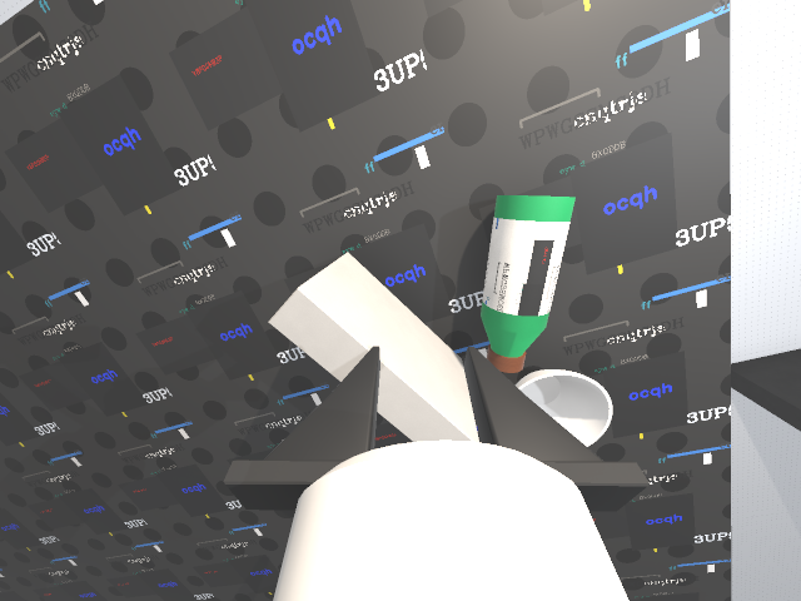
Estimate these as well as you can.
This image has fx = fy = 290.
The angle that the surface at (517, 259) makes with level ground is 27 deg.
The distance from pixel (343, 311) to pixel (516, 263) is 118 millimetres.
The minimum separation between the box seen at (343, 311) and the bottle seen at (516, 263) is 22 millimetres.
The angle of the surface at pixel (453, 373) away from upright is 0 deg.
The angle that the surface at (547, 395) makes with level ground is 1 deg.
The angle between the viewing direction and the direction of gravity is 21 deg.
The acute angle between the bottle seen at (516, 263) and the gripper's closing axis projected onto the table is 89 deg.
